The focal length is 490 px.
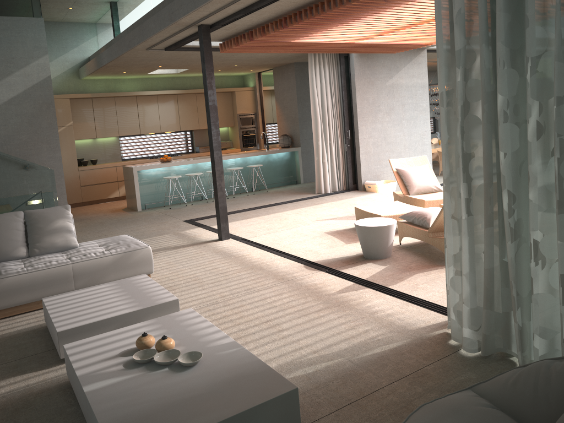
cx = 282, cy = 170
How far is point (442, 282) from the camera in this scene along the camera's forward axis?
452cm

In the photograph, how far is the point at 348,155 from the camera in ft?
33.6

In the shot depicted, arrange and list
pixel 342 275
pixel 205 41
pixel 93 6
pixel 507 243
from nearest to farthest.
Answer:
pixel 507 243, pixel 342 275, pixel 205 41, pixel 93 6

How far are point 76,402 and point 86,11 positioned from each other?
9.61m

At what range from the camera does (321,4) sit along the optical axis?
5.58 meters

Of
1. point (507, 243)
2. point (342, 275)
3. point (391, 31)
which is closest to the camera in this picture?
point (507, 243)

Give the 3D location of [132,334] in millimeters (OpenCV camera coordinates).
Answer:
(-1010, 1104, 3288)

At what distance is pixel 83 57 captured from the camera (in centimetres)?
1169

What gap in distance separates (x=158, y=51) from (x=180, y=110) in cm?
426

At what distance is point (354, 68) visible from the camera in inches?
393

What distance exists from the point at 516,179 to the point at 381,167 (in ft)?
25.4

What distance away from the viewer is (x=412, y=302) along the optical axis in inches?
161

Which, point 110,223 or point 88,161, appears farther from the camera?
point 88,161

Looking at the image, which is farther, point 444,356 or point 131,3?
point 131,3

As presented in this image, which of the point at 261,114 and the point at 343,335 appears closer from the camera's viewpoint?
the point at 343,335

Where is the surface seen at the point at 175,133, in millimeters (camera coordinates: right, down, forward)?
(-2879, -1017, 13150)

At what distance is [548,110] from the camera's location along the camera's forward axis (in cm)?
266

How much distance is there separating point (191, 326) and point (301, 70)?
9.31m

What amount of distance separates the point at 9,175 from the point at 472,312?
699 cm

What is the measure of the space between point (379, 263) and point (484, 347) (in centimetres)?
220

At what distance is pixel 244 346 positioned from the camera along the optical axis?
138 inches

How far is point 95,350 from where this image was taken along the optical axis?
121 inches

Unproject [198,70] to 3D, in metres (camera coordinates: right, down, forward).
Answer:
(-2.03, -2.42, 11.81)
